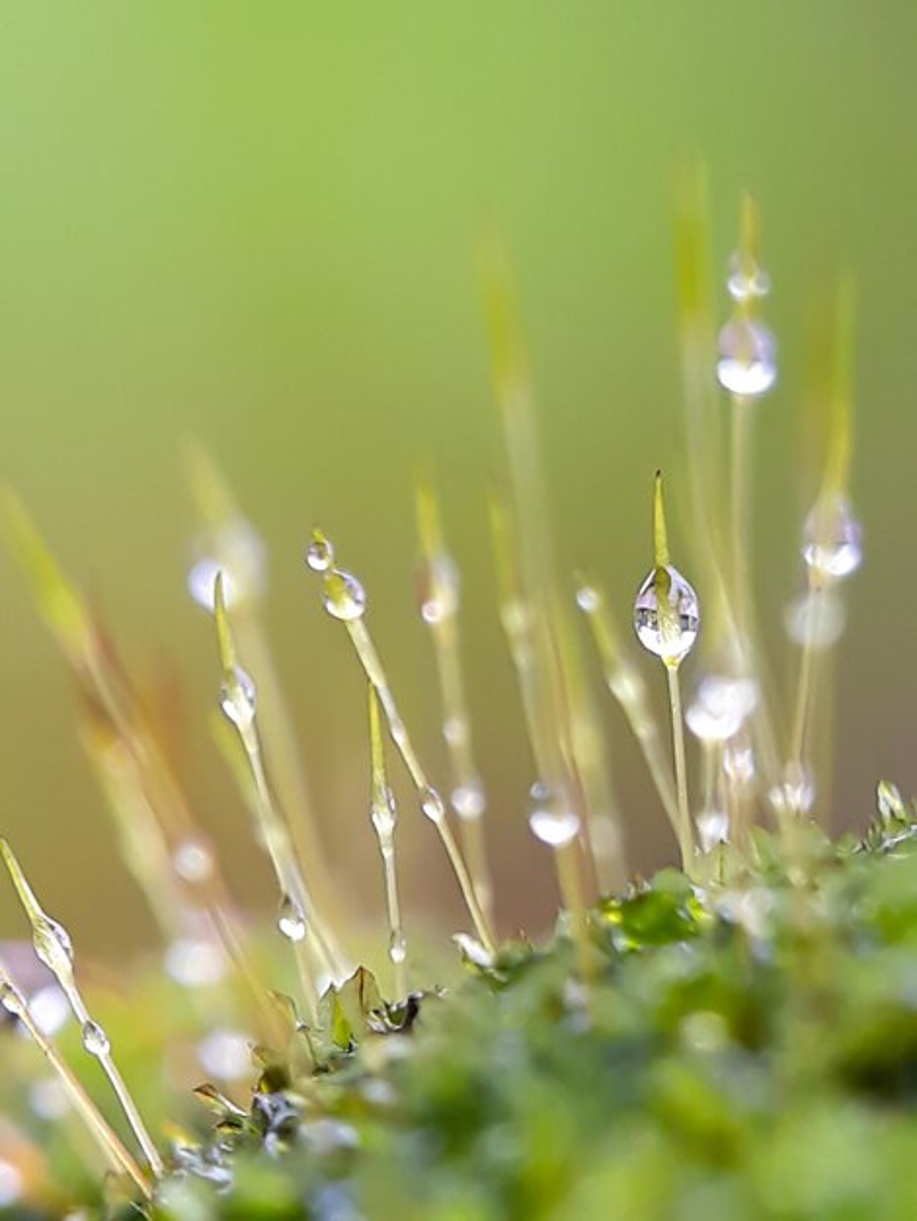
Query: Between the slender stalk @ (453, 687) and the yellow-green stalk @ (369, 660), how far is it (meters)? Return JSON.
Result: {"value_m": 0.006}
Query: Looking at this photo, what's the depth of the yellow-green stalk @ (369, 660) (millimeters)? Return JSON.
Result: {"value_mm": 55}
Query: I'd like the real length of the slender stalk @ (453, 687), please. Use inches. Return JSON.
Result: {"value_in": 0.5}
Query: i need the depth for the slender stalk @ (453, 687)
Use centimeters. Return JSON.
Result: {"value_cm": 6.1}
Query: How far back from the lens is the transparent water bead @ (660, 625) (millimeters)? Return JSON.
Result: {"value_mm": 55}
